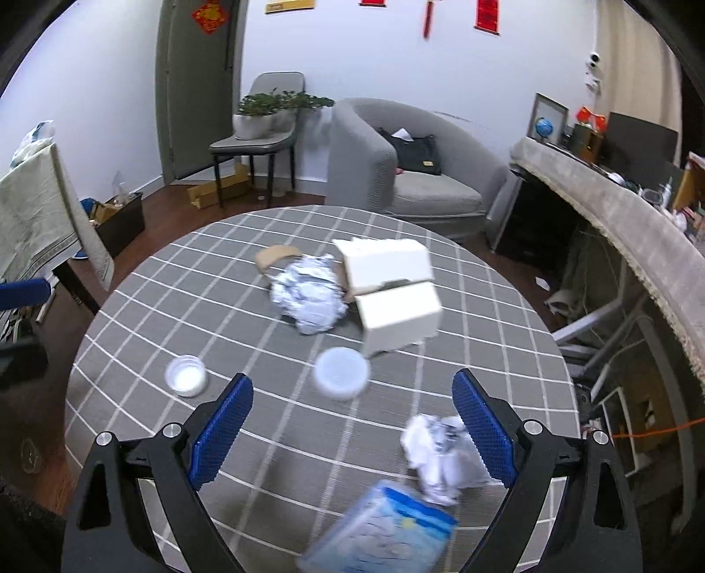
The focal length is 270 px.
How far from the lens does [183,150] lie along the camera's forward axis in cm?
180.0

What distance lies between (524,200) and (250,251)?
1413mm

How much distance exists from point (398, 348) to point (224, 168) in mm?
2524

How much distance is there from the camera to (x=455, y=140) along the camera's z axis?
3.564 feet

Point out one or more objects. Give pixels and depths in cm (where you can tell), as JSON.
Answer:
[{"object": "small crumpled paper wad", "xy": [441, 459], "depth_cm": 11.4}, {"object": "blue-printed packet", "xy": [388, 533]}]

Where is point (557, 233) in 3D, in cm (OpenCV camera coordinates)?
(118.0, -36.7, 119.5)

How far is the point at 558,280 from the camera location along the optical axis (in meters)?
1.288

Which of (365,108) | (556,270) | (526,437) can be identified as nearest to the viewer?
(526,437)

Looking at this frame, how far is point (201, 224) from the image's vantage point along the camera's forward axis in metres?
1.316

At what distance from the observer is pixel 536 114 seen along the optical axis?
997 mm

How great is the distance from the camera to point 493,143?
121.9cm

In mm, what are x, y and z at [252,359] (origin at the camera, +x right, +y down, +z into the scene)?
(-74, 47, 188)

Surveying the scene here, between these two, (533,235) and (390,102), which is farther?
(533,235)

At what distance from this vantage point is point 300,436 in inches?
5.98

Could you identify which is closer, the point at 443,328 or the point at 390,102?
the point at 443,328

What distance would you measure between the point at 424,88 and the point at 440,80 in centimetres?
10.8

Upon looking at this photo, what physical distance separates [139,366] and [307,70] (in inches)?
65.89

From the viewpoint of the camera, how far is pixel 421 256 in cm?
22.3
